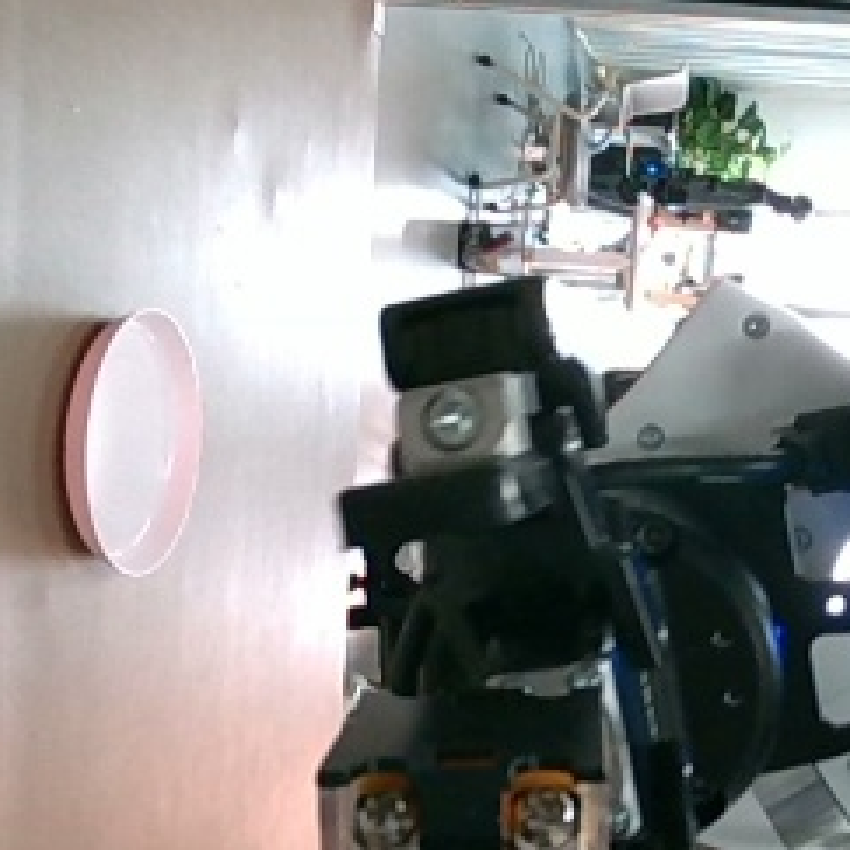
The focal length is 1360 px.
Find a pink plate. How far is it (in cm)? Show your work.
Position in the image: (131, 411)
Edges: (132, 316), (132, 575)
Apparent size = 575 - 316 = 259 px
True size: about 16.8 cm
Distance from the camera = focal length * true size / apparent size = 1360 * 16.8 / 259 = 88.2 cm
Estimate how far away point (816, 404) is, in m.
0.259
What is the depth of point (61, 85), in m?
0.762
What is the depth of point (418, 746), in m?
0.140
